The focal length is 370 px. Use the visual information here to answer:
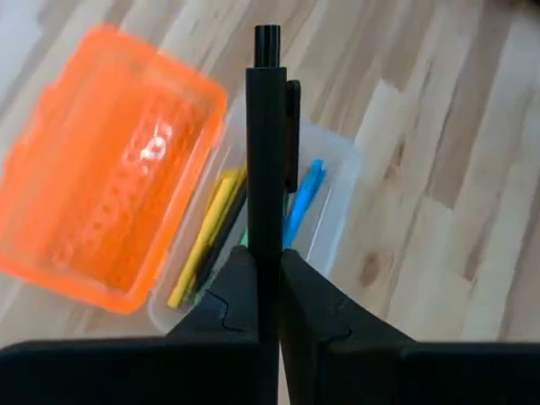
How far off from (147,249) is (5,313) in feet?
0.416

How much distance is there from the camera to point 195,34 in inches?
14.58

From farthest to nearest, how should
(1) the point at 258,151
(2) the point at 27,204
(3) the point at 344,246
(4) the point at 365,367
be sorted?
(3) the point at 344,246
(2) the point at 27,204
(1) the point at 258,151
(4) the point at 365,367

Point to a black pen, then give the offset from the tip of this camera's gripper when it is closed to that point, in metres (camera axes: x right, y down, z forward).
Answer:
(267, 134), offset (-0.002, -0.037, -0.017)

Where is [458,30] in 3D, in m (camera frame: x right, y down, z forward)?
(0.227, -0.208, 0.459)

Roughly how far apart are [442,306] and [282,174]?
357 millimetres

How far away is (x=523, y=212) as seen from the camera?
43.5 cm

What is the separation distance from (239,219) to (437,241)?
8.47 inches

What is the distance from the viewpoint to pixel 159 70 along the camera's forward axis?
0.327 metres

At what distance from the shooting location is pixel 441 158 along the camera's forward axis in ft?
1.378

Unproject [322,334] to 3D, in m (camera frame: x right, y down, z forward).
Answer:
(0.009, 0.023, 0.063)

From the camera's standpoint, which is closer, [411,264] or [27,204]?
[27,204]

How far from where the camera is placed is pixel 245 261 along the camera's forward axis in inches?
3.76

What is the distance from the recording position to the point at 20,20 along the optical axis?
327 millimetres

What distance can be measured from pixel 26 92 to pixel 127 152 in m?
0.109

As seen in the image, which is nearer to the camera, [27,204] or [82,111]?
[27,204]

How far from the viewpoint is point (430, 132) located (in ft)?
1.385

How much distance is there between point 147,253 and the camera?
0.317 m
